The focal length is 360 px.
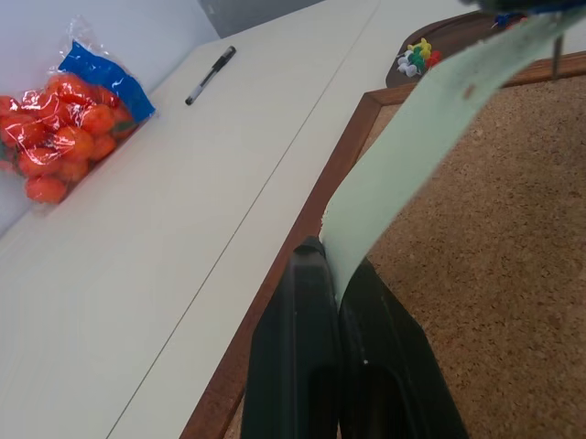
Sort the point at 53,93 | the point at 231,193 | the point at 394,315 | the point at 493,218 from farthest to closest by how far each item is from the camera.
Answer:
the point at 53,93 → the point at 231,193 → the point at 493,218 → the point at 394,315

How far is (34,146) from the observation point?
16.40 inches

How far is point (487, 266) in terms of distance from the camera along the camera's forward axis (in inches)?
5.19

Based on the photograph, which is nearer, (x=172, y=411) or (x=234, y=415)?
(x=234, y=415)

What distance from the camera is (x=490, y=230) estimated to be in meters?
0.141

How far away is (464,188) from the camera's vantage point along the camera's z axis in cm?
16.0

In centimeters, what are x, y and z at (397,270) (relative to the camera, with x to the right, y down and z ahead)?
(4.2, 2.0, 14.8)

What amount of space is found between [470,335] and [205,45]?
718 millimetres

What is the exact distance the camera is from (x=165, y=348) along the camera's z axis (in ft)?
0.641

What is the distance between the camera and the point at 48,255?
1.156 ft

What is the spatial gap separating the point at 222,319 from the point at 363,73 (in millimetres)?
236

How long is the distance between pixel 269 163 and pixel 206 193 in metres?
0.057

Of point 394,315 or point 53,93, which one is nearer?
point 394,315

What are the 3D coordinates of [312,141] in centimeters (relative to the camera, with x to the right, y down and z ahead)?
(1.4, -6.1, 27.5)

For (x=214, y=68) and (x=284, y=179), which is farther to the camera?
(x=214, y=68)

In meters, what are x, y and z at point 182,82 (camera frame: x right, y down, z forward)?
(-0.176, -0.222, 0.572)

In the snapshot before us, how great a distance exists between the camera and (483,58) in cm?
7.9

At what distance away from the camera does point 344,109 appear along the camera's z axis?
28.5cm

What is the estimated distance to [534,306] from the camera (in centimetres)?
11.6

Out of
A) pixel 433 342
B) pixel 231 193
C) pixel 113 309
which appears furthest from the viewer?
pixel 231 193

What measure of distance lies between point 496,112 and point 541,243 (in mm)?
87

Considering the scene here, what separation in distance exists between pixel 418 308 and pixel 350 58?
280mm
